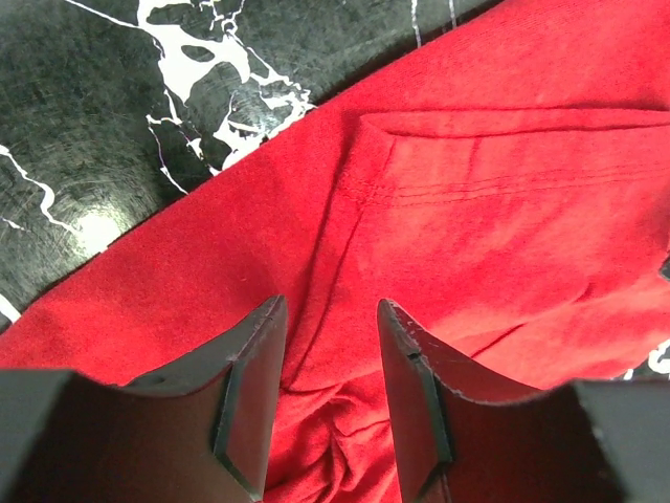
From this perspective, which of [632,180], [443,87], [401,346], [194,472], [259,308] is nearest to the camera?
[194,472]

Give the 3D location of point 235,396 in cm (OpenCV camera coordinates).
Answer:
(-1.8, 2.5, 7.3)

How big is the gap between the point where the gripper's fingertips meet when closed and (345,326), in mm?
15

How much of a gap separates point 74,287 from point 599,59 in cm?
21.8

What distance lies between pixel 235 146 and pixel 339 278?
61 millimetres

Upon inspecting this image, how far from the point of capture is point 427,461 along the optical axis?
69mm

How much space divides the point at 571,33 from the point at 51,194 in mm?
195

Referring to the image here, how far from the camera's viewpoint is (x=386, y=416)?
0.607 ft

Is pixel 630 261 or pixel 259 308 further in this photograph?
pixel 630 261

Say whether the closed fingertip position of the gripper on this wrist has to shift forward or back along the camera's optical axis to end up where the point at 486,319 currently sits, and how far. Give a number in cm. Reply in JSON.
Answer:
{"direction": "forward", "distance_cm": 3.2}

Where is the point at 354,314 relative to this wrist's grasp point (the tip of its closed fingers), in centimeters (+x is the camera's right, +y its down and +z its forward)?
(0.9, 0.4, 1.1)

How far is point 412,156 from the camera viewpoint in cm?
14.7

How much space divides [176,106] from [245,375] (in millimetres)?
94

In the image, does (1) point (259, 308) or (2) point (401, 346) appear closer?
(2) point (401, 346)

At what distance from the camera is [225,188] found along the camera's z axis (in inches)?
5.50

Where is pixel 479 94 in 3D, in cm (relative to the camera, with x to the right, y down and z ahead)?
(5.5, -6.1, 15.5)

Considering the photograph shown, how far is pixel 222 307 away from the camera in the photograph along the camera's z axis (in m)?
0.149

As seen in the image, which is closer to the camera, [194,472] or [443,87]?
[194,472]

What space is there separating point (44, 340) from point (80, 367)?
0.015 metres

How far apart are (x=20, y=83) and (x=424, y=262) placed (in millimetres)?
146

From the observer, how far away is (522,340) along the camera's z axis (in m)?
0.219

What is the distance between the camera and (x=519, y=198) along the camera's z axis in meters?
0.176

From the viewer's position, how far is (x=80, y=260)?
0.136 metres

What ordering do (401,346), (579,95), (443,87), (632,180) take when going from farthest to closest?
(632,180) > (579,95) > (443,87) > (401,346)

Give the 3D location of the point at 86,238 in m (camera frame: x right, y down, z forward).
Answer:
(-0.083, -0.006, 0.134)

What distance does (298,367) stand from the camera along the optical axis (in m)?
0.157

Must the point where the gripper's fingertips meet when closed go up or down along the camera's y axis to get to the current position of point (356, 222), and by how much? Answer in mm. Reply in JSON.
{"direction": "up", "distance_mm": 31}
